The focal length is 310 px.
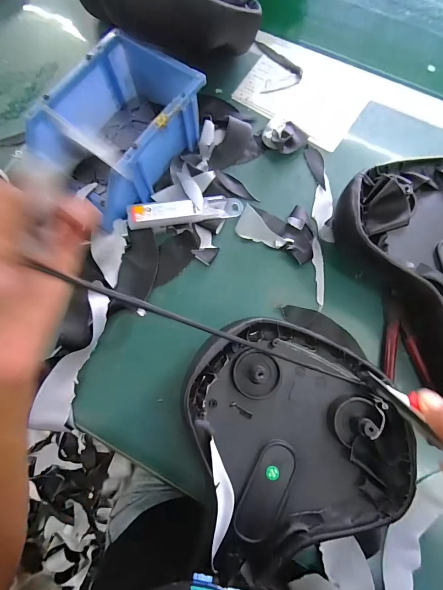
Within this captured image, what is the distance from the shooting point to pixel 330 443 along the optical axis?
0.834 ft

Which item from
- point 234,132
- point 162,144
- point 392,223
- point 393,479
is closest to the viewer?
point 393,479

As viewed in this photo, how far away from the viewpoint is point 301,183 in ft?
1.21

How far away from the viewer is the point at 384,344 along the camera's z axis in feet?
1.04

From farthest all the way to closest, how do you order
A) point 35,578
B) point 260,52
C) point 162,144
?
1. point 35,578
2. point 260,52
3. point 162,144

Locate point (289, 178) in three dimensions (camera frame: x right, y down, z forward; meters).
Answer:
(0.081, -0.139, 0.373)

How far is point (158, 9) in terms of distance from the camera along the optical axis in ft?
1.00

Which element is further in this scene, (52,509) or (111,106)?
(52,509)

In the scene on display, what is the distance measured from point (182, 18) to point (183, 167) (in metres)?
0.14

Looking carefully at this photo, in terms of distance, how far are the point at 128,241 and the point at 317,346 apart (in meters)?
0.23

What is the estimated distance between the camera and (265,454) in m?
0.25

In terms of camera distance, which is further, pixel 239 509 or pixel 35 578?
pixel 35 578

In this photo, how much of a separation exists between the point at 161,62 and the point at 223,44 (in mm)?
87

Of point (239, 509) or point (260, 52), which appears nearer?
point (239, 509)

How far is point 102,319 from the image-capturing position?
0.32 meters

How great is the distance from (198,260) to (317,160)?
190 mm

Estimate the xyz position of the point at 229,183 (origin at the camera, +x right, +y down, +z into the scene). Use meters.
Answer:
(0.010, -0.129, 0.363)

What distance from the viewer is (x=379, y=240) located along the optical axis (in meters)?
0.28

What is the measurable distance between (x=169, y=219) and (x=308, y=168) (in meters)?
0.18

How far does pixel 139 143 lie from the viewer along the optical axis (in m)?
0.29

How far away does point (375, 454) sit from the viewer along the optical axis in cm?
24.1

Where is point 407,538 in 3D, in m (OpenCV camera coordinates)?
(0.164, 0.214, 0.275)

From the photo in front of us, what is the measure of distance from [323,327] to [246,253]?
0.373ft
